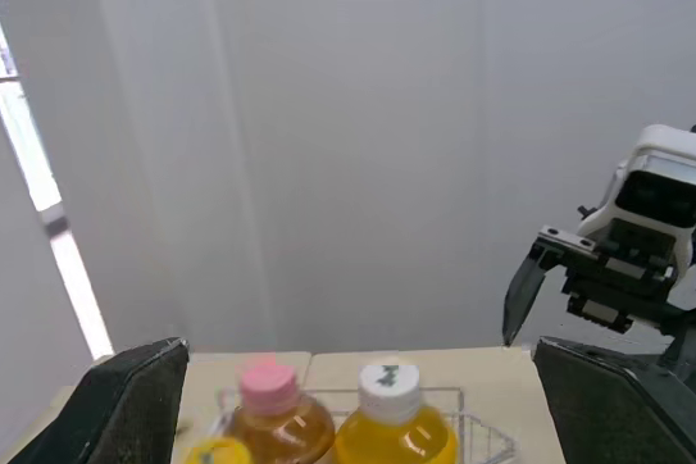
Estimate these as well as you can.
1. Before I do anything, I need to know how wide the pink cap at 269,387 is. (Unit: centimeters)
Best guess: 2.9 cm.
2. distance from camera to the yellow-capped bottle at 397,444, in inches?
It's about 9.4 in away.
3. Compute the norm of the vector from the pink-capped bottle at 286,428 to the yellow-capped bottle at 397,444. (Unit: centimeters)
~6.0 cm
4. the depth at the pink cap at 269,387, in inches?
The camera is 9.9 in from the pink cap at 269,387.
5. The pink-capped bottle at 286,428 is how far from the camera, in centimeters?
About 26.4 cm from the camera.
